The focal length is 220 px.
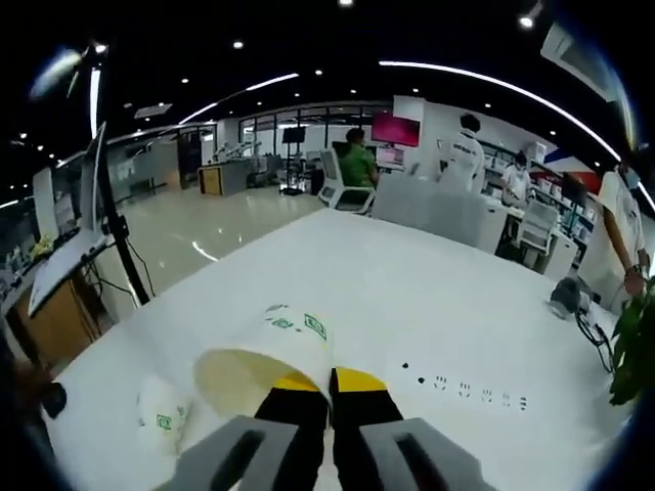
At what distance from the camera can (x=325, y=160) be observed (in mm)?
1749

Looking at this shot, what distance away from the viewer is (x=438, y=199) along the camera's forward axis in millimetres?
709

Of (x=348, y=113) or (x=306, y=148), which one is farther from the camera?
(x=306, y=148)

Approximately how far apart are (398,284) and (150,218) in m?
4.595

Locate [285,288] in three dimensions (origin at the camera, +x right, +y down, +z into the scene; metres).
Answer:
(-0.088, 0.055, 0.421)

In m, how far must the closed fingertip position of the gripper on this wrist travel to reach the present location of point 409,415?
0.182

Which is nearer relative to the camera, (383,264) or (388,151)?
(383,264)

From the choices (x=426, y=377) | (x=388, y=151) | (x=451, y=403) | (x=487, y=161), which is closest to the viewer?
(x=451, y=403)

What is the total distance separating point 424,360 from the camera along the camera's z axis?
0.920 ft

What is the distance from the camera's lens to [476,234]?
656mm

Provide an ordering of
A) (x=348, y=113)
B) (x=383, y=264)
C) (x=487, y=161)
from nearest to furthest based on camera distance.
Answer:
(x=383, y=264), (x=487, y=161), (x=348, y=113)

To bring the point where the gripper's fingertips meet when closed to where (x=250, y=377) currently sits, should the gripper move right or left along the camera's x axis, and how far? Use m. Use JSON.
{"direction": "left", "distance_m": 0.051}

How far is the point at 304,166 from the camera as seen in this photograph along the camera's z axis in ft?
14.212

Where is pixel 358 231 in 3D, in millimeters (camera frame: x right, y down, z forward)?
(97, -97, 691)

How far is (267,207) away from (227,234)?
1157 mm

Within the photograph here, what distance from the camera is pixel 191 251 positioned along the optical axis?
206.8 centimetres

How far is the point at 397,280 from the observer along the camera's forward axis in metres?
0.464

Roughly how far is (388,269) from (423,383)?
29.6 cm

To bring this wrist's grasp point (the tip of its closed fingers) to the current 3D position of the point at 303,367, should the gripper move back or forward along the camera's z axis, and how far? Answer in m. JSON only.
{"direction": "back", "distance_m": 0.039}

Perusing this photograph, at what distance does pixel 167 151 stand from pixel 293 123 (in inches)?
138.11

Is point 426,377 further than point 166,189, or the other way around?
point 166,189

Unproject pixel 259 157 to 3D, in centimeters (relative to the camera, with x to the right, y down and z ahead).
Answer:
(-167.4, -252.1, 455.4)

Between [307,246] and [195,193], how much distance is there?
543.7cm

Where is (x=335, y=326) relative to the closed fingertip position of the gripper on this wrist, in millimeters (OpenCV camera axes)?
(-1, 52, 214)

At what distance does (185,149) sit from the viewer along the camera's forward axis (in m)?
4.329

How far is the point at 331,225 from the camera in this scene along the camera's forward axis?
2.389ft

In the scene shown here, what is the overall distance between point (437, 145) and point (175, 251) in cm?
455.8
